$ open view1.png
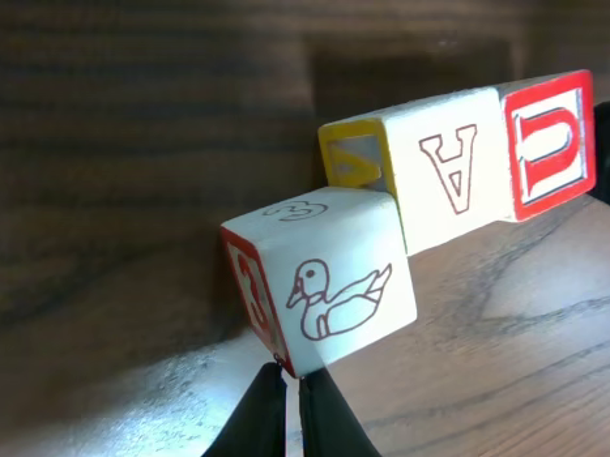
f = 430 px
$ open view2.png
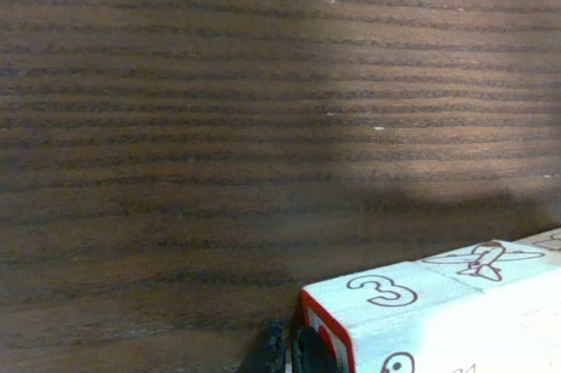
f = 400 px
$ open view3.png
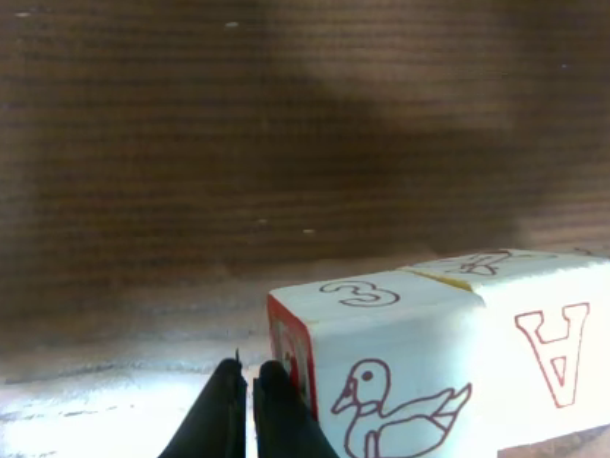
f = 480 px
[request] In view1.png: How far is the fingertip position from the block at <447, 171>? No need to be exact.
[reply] About 6 cm
